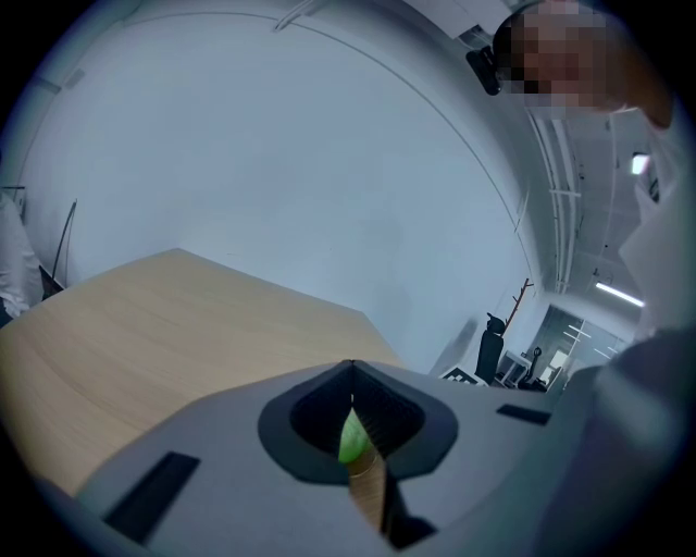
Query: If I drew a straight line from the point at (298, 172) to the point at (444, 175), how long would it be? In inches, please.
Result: approx 33.1 in
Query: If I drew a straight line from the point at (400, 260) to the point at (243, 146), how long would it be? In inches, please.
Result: approx 37.0 in
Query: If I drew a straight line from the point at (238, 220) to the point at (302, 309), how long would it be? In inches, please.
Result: approx 18.1 in
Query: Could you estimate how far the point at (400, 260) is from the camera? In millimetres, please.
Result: The point at (400, 260) sits about 891 mm away.
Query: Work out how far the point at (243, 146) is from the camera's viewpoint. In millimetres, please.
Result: It's roughly 500 mm from the lens.
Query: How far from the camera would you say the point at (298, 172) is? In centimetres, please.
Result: Somewhere near 60.9 cm.
